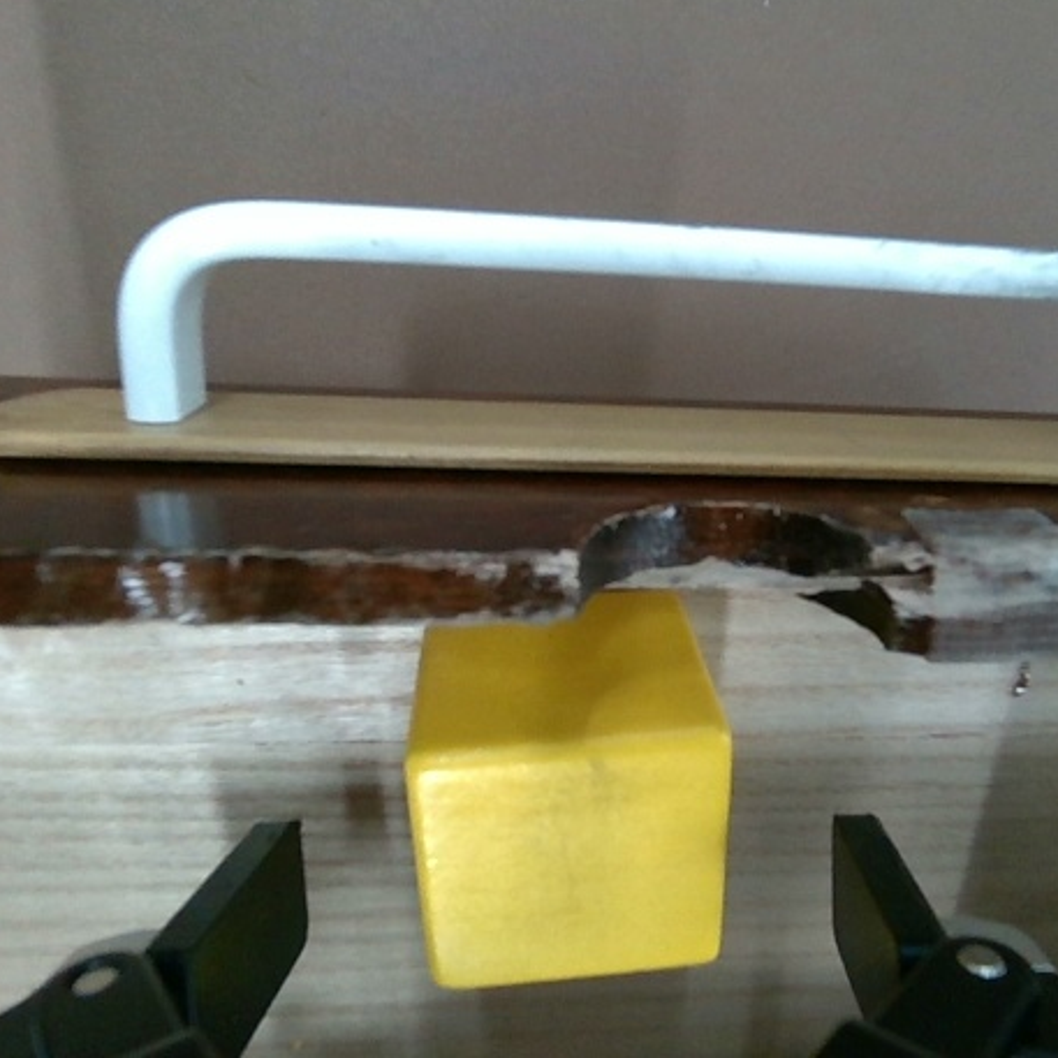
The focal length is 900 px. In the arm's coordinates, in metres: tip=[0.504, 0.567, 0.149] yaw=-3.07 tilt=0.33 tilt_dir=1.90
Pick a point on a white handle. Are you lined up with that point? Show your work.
White handle: at (670, 260)
Going straight down, the gripper lands at: (569, 832)
Error right in the picture ≈ 0.017 m
Error up in the picture ≈ 0.101 m
Picture right, in the arm's axes = (cos(yaw), sin(yaw)) = (cos(-3.07), sin(-3.07)) = (-0.997, -0.072)
Picture up, in the arm's axes = (-sin(yaw), cos(yaw)) = (0.072, -0.997)
Move = error right × picture right + error up × picture up = 0.017 × (-0.997, -0.072) + 0.101 × (0.072, -0.997) = (-0.010, -0.102) m
Target = tip + move = (0.504, 0.567) + (-0.010, -0.102) = (0.494, 0.465) m
Distance to move = √((-0.010)² + (-0.102)²) = 0.102 m
Lined up (within 0.02 m)? 0.102 ≥ 0.02, so no
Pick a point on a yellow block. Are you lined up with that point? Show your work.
Yellow block: at (568, 790)
Going straight down, the gripper lands at: (569, 832)
Error right in the picture ≈ 0.000 m
Error up in the picture ≈ 0.028 m
Picture right, in the arm's axes = (cos(yaw), sin(yaw)) = (cos(-3.07), sin(-3.07)) = (-0.997, -0.072)
Picture up, in the arm's axes = (-sin(yaw), cos(yaw)) = (0.072, -0.997)
Move = error right × picture right + error up × picture up = 0.000 × (-0.997, -0.072) + 0.028 × (0.072, -0.997) = (0.002, -0.028) m
Target = tip + move = (0.504, 0.567) + (0.002, -0.028) = (0.506, 0.539) m
Distance to move = √(0.002² + (-0.028)²) = 0.028 m
Lined up (within 0.02 m)? 0.028 ≥ 0.02, so no
